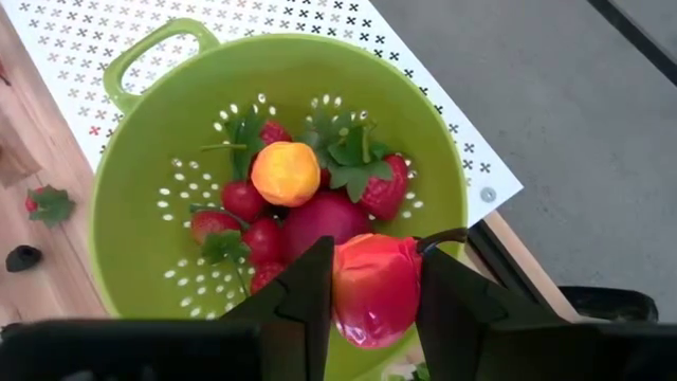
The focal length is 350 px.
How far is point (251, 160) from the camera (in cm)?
17.3
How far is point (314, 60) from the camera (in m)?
0.163
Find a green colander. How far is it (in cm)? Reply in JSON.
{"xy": [159, 127], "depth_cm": 15.9}
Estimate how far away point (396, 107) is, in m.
0.160
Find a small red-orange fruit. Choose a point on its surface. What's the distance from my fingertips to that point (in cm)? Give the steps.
Where the fingertips would meet: at (372, 251), depth ≈ 10.9 cm
Small red-orange fruit: at (376, 284), depth ≈ 8.7 cm
Ahead = object depth − fingertip depth = 8.7 − 10.9 = -2.2 cm
Right of the fingertips ≈ -0.1 cm
Down from the fingertips ≈ 0.5 cm
Distance = √(ahead² + right² + down²) = √((-2.2)² + (-0.1)² + 0.5²) = 2.3 cm
